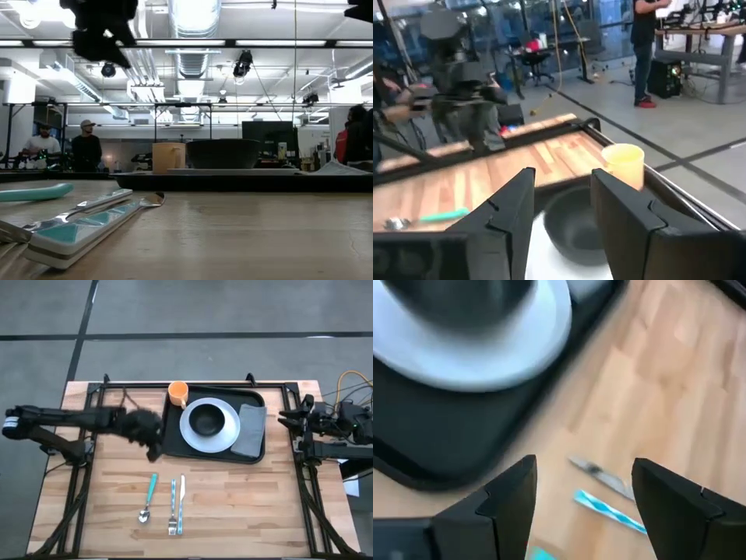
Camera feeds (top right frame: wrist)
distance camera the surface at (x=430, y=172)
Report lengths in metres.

Depth: 0.768 metres.

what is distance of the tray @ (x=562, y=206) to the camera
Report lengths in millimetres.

It's roughly 462 millimetres from the lens.

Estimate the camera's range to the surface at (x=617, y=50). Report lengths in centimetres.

I'd estimate 524.7 centimetres.

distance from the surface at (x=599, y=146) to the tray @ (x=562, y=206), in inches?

Around 14.1 inches, point to point.

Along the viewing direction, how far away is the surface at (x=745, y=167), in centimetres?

Its depth is about 201.3 centimetres.

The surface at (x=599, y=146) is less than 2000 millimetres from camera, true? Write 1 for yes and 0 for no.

1

